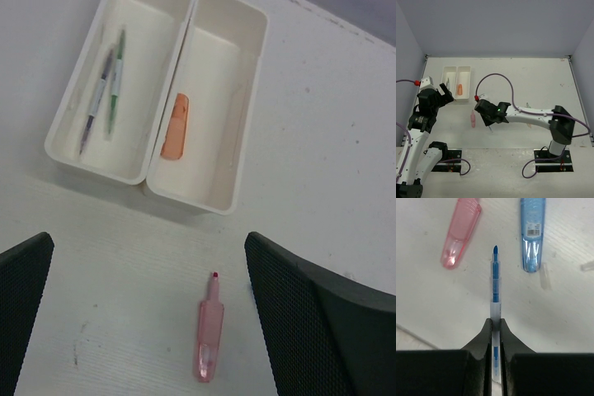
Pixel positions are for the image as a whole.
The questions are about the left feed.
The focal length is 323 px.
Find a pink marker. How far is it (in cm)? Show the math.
Position in the image: (209, 335)
Edge pixels: (197, 326), (221, 328)
Span in the image = √((221 - 197)² + (328 - 326)²) = 24 px
Real span ≈ 2.8 cm
Distance from the camera = focal length × real span / span in the image = 323 × 2.8 / 24 = 37.7 cm
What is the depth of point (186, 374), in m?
0.343
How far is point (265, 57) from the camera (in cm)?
46.2
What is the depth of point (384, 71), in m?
0.525
